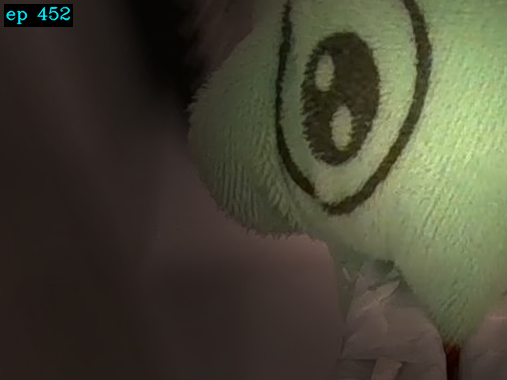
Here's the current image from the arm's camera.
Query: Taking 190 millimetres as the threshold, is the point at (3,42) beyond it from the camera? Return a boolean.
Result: True
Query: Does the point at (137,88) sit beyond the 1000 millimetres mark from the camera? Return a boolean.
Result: False
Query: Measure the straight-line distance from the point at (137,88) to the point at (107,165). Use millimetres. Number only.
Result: 77
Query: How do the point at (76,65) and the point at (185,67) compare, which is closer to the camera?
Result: point at (76,65)
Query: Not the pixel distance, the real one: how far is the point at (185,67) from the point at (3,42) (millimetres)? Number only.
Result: 169
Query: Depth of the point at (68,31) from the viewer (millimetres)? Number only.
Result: 358
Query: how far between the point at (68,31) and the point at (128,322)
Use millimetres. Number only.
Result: 184
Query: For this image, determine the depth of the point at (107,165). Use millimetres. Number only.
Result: 401
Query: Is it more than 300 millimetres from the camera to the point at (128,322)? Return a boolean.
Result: True
